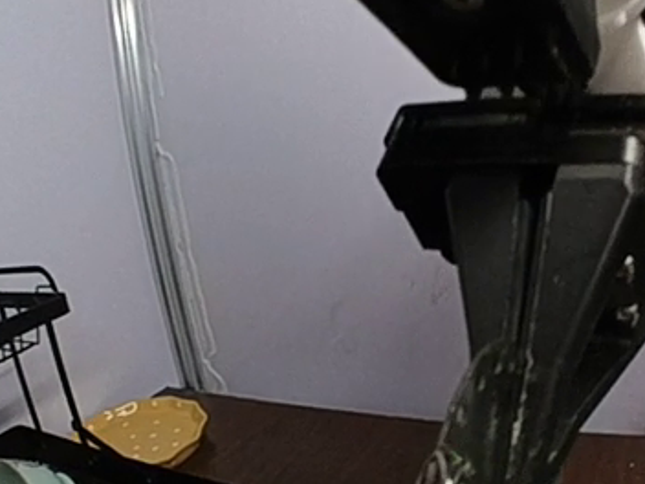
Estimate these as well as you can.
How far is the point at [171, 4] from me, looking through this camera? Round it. Approximately 81 cm.
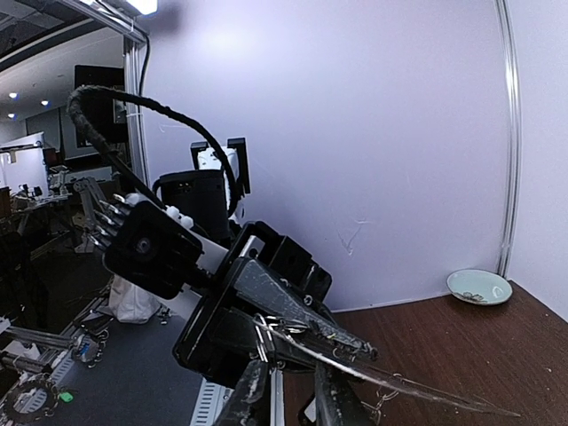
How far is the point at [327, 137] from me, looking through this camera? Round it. Approximately 69 cm.
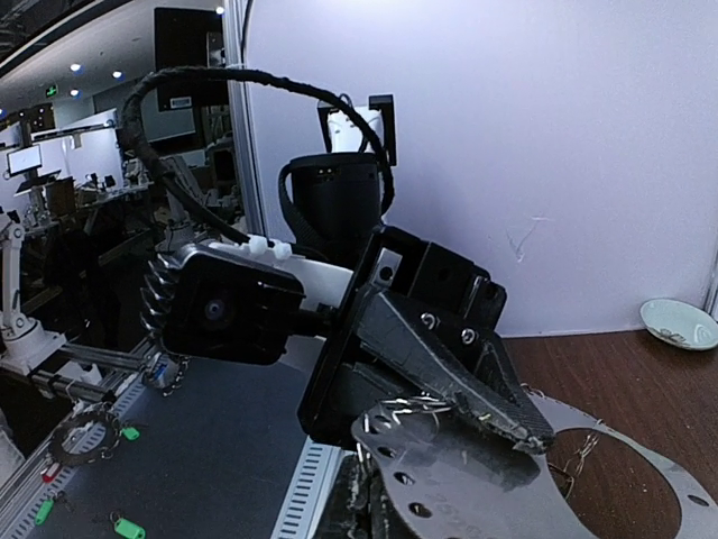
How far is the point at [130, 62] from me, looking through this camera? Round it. Approximately 373 cm.
